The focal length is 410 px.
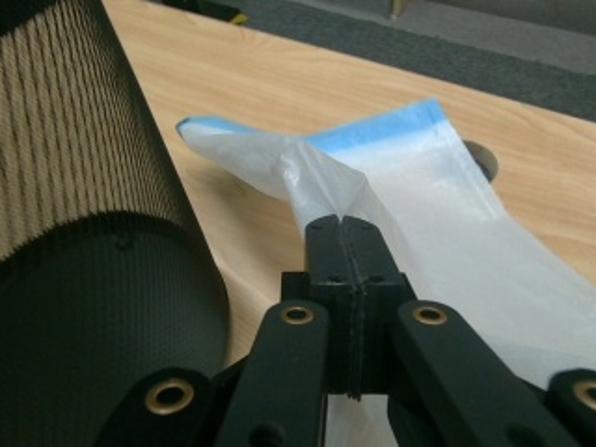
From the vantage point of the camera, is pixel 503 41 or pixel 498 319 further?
pixel 503 41

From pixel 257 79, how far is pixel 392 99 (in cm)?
13.1

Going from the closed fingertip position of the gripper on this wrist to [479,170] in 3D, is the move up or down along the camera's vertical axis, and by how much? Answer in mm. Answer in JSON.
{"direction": "up", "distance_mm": 46}

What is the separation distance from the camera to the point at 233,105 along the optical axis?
14.85 inches

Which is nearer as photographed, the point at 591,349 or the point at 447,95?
the point at 591,349

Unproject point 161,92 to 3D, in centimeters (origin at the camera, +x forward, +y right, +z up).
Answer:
(40.0, -13.5, 13.0)

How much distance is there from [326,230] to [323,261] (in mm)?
28

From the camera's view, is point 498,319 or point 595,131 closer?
point 498,319

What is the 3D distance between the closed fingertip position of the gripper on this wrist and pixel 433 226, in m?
0.184

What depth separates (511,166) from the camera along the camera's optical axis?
302 mm

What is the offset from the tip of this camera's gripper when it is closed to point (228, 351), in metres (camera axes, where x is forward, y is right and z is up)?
(0.140, -0.054, -0.073)

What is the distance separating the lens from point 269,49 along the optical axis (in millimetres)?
418

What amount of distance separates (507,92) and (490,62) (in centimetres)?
14.6

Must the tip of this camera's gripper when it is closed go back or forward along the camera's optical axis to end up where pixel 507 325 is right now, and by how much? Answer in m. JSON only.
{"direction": "forward", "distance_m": 0.123}

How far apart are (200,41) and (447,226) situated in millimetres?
333

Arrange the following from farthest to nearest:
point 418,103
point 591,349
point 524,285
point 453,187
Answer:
point 418,103 → point 453,187 → point 524,285 → point 591,349

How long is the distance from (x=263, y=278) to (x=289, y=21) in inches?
57.25

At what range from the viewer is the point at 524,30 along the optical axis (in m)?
1.309

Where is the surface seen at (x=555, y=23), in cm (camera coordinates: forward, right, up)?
(131.3, 85.0, 66.1)

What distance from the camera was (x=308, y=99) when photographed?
37.0 centimetres

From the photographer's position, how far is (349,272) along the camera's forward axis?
0.086 meters

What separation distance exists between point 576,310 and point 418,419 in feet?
0.741

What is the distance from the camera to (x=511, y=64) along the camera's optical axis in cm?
122.7

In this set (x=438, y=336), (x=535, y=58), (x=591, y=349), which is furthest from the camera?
(x=535, y=58)

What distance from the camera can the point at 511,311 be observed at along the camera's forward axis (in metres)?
0.239

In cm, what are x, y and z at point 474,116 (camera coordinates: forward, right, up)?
(33.5, 14.7, 8.9)

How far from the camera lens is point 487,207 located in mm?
280
